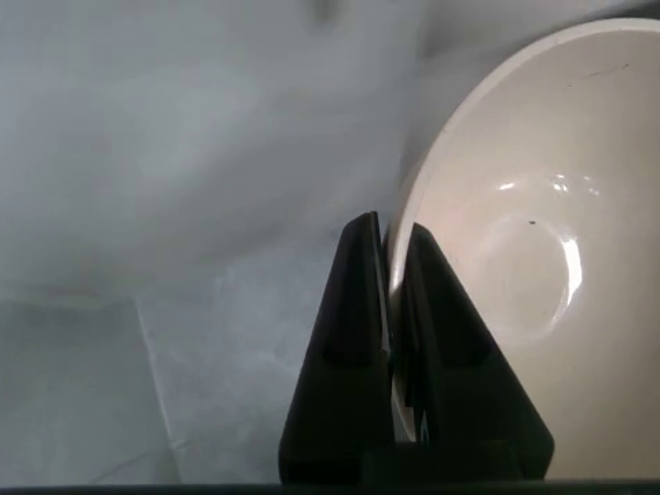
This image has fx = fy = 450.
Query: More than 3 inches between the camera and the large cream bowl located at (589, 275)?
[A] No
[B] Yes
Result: B
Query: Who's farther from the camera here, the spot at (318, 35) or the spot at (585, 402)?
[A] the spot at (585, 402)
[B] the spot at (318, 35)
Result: B
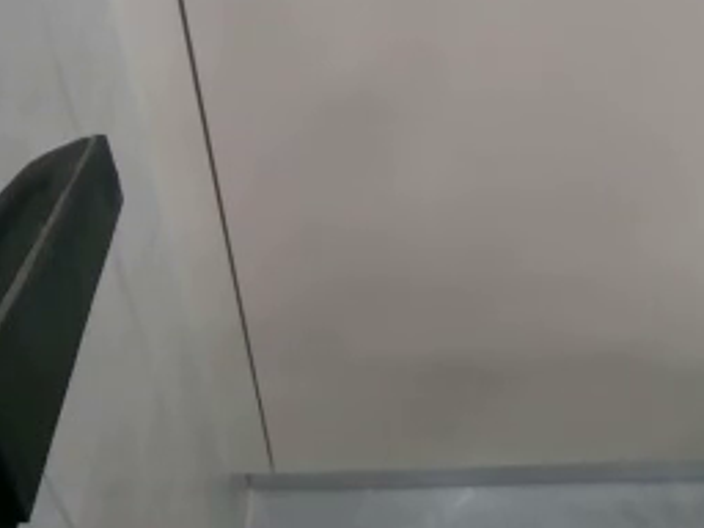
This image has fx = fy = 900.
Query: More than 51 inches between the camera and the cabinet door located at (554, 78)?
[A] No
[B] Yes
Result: A
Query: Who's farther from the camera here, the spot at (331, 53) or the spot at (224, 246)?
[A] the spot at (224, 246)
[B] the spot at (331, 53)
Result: A
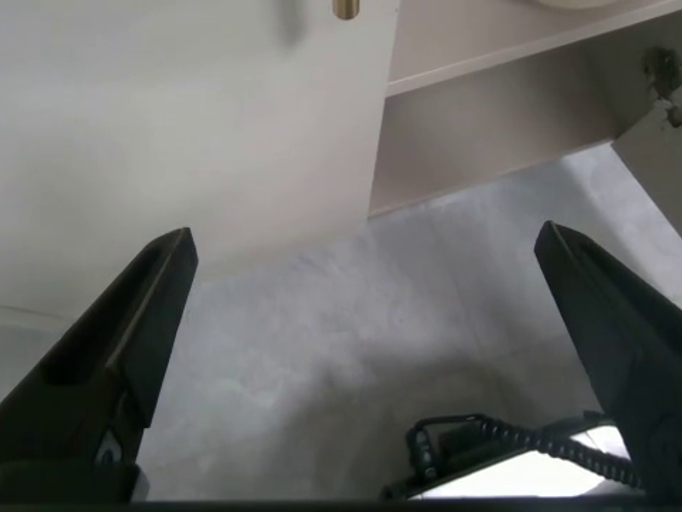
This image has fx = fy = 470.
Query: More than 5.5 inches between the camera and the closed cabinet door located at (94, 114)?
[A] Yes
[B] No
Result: A
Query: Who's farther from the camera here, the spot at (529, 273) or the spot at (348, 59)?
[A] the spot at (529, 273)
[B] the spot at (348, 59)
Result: A
